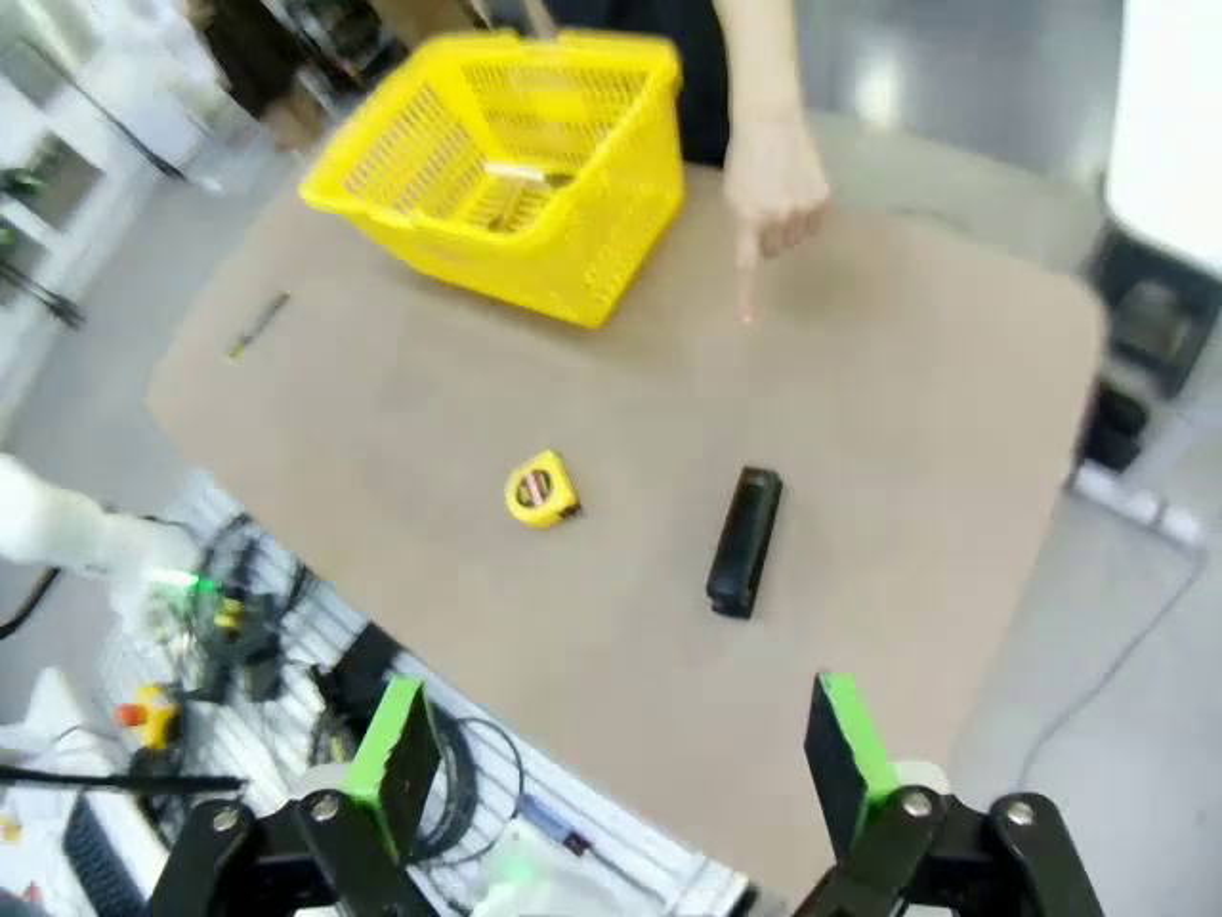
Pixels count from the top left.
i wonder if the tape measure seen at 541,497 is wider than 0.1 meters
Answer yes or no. no
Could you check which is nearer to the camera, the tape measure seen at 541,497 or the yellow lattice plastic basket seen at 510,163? the tape measure
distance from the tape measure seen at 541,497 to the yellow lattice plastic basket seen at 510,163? about 46.5 centimeters
